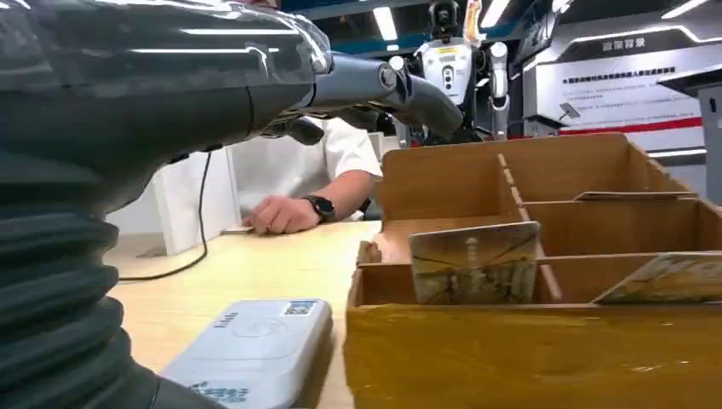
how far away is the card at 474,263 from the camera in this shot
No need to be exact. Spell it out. sixteen centimetres
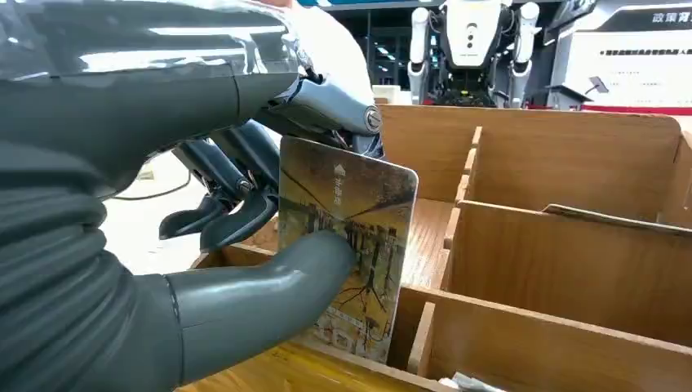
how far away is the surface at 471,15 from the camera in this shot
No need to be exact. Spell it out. one hundred eighty-one centimetres
